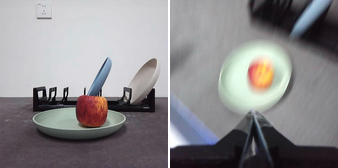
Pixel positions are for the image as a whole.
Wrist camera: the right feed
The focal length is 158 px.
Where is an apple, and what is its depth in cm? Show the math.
Position in the image: (260, 73)
Endpoints: (260, 59), (260, 90)
Apparent size = 90 - 59 = 31 px
Physical size ≈ 7.8 cm
Depth = focal length · physical size / apparent size = 158 · 7.8 / 31 = 39.8 cm
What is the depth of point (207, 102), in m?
0.451
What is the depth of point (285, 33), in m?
0.520
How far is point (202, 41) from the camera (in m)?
0.586
